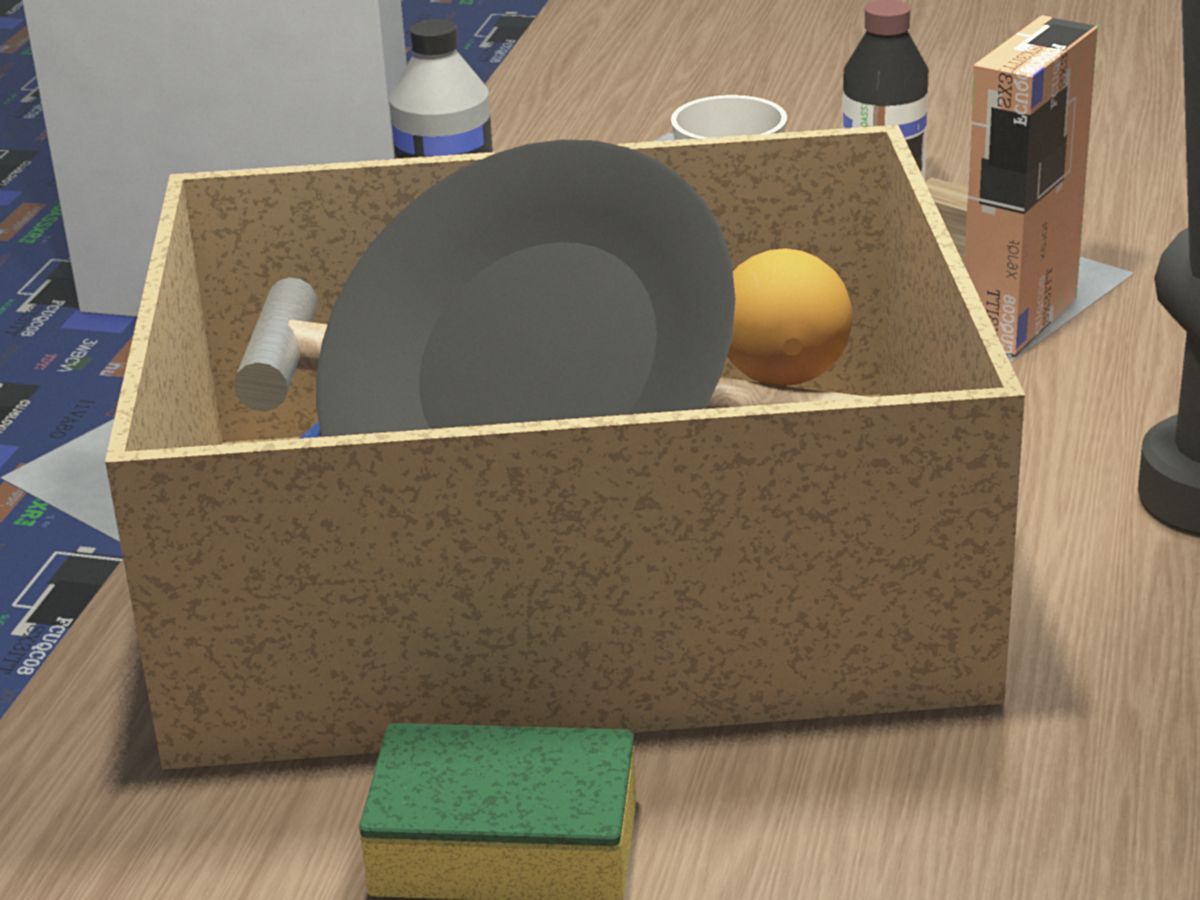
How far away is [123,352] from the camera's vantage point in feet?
8.806

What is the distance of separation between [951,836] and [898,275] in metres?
0.355

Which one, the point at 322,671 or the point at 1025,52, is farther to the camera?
the point at 1025,52

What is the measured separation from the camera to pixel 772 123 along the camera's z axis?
1.448 metres

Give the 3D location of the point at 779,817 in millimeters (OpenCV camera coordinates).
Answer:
(81, 165, 1001)

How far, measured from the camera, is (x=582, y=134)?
65.53 inches

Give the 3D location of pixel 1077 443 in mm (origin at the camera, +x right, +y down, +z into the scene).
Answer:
(270, -4, 1261)

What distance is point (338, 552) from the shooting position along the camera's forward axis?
38.99 inches

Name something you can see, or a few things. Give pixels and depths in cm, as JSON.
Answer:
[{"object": "sponge", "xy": [500, 813], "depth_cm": 95.0}, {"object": "box", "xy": [1029, 175], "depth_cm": 128.7}]

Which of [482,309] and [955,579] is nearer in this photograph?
[955,579]

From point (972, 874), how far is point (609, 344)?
310mm

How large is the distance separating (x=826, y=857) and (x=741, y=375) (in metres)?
0.389

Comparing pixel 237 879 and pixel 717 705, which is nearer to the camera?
pixel 237 879

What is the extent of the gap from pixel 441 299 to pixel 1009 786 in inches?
14.79

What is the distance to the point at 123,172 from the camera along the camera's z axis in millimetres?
2650

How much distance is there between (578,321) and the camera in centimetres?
110.4

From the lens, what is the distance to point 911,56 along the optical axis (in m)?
1.465

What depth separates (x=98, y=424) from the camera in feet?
8.330
